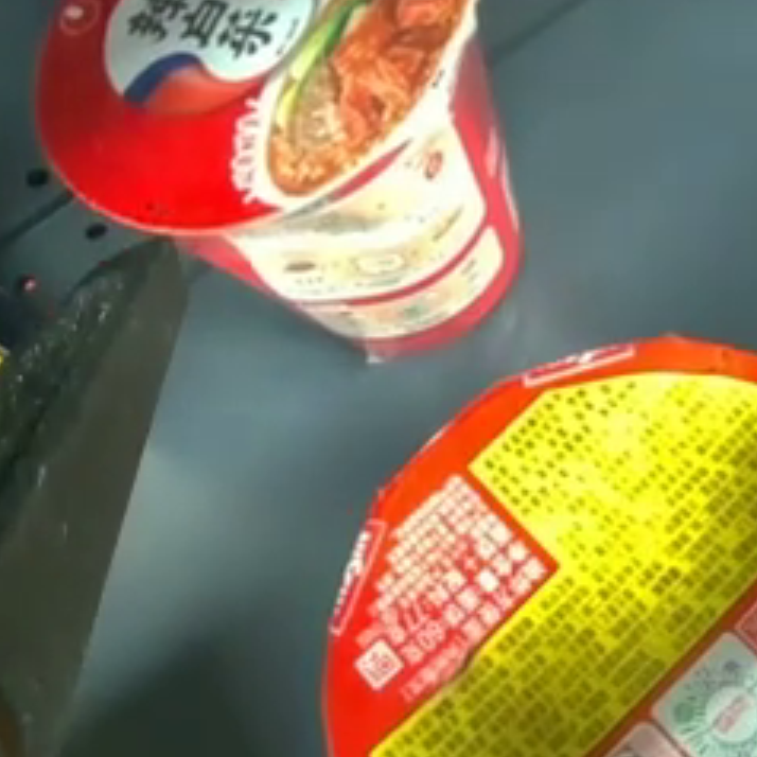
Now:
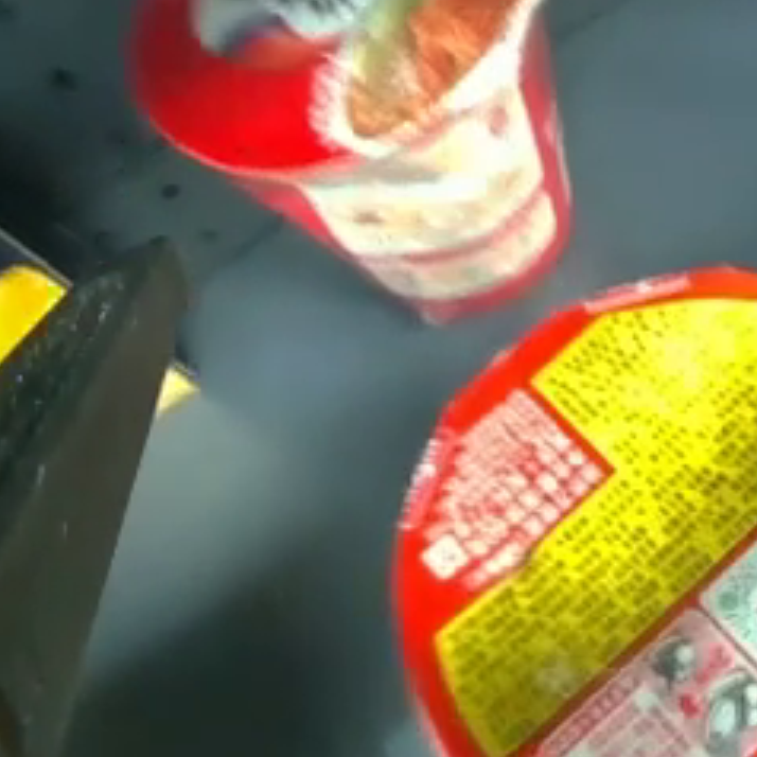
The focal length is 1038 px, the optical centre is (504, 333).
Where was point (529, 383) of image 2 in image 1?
[466, 468]
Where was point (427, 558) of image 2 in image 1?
[360, 666]
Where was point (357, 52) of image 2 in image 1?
[279, 97]
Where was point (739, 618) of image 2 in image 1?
[695, 733]
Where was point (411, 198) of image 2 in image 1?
[344, 246]
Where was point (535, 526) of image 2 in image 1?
[475, 629]
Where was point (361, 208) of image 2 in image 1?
[291, 255]
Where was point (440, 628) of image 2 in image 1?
[374, 745]
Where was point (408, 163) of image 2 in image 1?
[338, 213]
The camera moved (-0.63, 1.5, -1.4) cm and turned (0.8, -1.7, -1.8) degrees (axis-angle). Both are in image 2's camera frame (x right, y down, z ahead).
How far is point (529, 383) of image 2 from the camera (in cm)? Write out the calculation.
Same point in image 1: (466, 468)
Lens distortion: small
Without the rotation = (466, 468) rotated by (-0.8, 1.7, 1.8) degrees = (492, 482)
Disparity in y = 482 - 383 = 99 px
Pixels from centre = 482 - 333 = 149 px
Depth = (focal length * move down - pixels from centre * move ahead) / disparity = (1038 * 1.5 - 149 * (-1.4)) / 99 = (1557 - (-208.6)) / 99 = 1765.6 / 99 = 17.8 cm
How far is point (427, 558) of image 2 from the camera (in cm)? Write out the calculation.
Same point in image 1: (360, 666)
Lens distortion: small
Without the rotation = (360, 666) rotated by (-0.8, 1.7, 1.8) degrees = (380, 677)
Disparity in y = 677 - 558 = 119 px
Pixels from centre = 677 - 333 = 344 px
Depth = (focal length * move down - pixels from centre * move ahead) / disparity = (1038 * 1.5 - 344 * (-1.4)) / 119 = (1557 - (-481.6)) / 119 = 2038.6 / 119 = 17.1 cm
